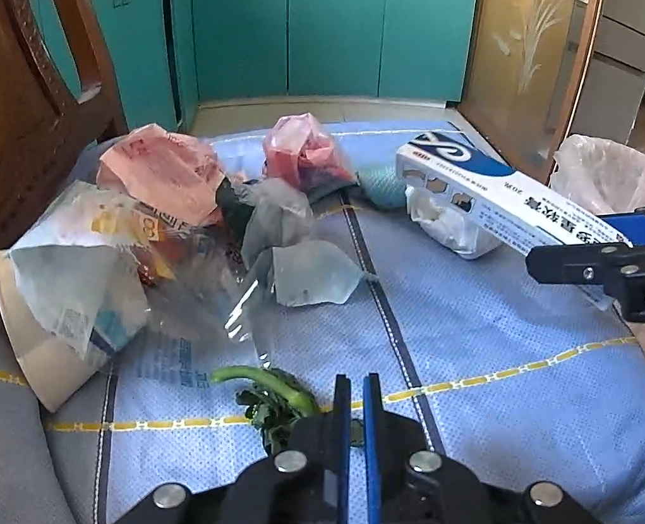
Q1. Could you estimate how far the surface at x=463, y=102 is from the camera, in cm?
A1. Roughly 173.7 centimetres.

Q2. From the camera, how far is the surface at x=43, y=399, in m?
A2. Roughly 0.160 metres.

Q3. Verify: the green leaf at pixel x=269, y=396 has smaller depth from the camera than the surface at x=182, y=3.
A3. Yes.

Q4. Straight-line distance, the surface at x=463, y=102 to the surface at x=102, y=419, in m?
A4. Roughly 1.974 metres.

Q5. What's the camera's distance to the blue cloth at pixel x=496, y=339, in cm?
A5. Roughly 20.4 centimetres.

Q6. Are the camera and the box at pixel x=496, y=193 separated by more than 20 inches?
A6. No.

